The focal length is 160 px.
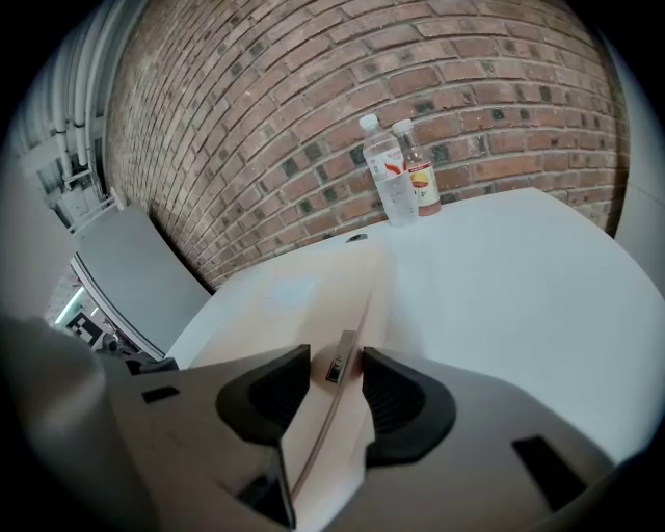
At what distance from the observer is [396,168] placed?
24.5 centimetres

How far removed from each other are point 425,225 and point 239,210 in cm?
59.2

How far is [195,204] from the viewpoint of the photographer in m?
0.53

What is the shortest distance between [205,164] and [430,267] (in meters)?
0.74

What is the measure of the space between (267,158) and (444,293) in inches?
20.17

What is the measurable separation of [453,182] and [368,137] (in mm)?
230

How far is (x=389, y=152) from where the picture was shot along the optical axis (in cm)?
23.1

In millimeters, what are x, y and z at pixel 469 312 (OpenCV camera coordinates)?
(143, 46, 133)

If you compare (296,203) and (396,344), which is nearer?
(396,344)

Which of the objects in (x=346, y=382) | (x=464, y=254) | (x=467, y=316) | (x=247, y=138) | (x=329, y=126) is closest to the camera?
(x=346, y=382)

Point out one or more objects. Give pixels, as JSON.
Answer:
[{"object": "brick wall", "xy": [343, 94]}, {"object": "grey table", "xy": [135, 281]}]

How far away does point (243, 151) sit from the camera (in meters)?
0.36

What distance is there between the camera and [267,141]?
1.109 ft

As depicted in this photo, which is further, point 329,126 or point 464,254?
point 329,126

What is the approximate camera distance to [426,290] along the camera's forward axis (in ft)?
0.60

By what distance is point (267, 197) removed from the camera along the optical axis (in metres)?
0.45

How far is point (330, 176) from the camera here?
370mm

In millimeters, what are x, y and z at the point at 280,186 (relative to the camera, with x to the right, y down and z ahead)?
(-162, -244, 419)
